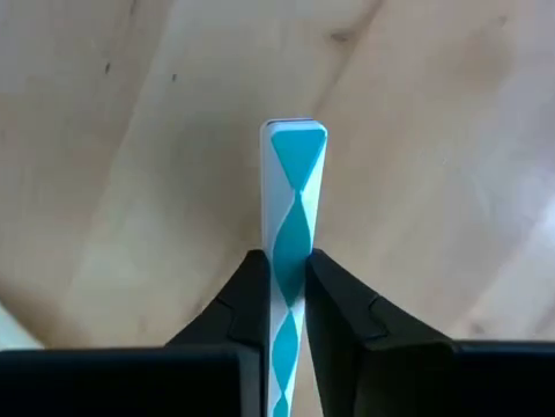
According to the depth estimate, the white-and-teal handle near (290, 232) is 0.10 m from the camera.
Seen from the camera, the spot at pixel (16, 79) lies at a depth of 0.08 m.
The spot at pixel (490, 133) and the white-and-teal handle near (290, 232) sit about 0.07 m from each other.
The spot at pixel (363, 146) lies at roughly 0.11 m from the camera.
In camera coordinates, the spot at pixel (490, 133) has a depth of 0.11 m.
